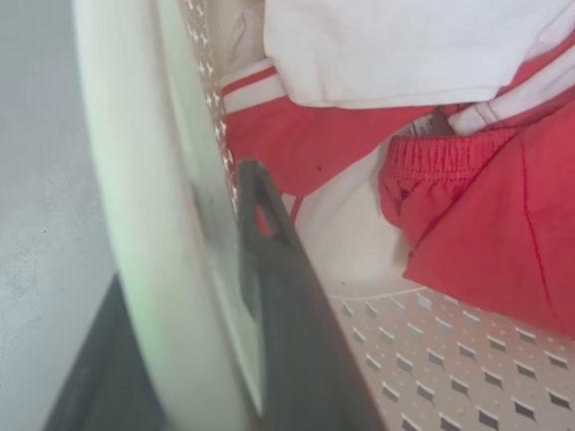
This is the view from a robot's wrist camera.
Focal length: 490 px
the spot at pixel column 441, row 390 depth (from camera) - 8.2in.
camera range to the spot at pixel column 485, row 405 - 7.9in.
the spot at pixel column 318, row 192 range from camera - 9.4in.
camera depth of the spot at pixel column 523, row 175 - 7.9in.
